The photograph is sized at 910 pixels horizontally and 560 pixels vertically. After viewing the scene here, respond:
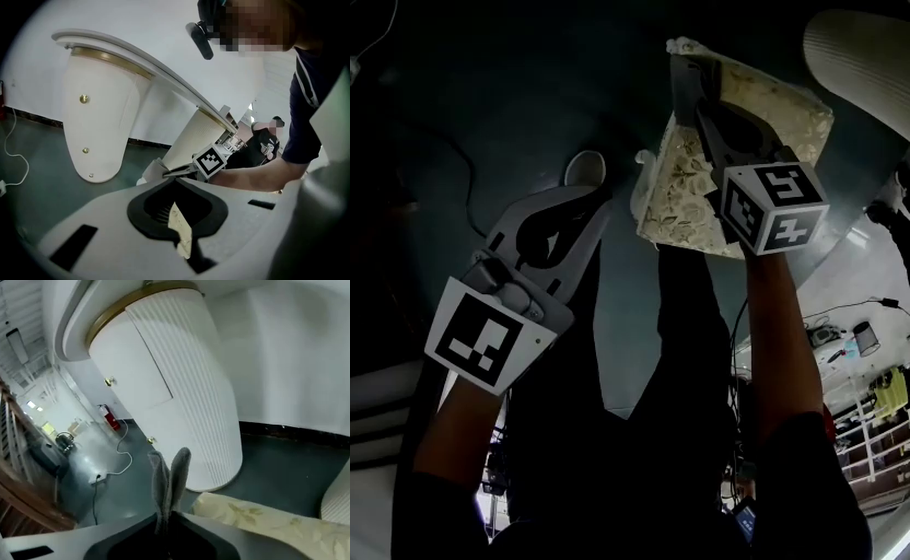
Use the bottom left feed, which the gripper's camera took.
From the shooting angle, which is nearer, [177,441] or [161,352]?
[161,352]

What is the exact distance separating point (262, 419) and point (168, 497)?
0.747 metres

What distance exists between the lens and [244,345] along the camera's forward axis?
0.512 metres

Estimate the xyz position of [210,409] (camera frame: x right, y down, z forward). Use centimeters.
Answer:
(9.8, -3.2, 35.1)

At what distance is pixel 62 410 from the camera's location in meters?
3.647

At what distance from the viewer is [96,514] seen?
0.650 meters

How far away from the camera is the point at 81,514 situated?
68.2 centimetres

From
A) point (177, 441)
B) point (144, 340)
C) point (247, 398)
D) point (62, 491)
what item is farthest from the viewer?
point (62, 491)

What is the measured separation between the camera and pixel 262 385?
56.1cm

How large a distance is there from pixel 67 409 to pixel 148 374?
5.103 m

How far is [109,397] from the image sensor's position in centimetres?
166.2

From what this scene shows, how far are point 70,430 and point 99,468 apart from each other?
3884 millimetres

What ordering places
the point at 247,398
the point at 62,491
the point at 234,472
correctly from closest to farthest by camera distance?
the point at 234,472 → the point at 247,398 → the point at 62,491

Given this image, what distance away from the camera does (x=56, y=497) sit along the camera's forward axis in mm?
948

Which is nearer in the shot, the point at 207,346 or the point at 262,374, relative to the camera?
the point at 207,346

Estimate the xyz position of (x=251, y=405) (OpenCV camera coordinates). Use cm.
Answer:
(41.0, -9.4, 64.8)

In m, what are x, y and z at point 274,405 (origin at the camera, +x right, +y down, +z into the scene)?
(0.501, -0.092, 0.568)

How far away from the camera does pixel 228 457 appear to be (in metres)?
0.456

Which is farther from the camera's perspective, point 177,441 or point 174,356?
point 177,441

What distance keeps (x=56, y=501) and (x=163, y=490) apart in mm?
1746

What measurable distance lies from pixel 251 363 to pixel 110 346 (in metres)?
0.571

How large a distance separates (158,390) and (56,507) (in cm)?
110.0

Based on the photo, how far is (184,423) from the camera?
352mm
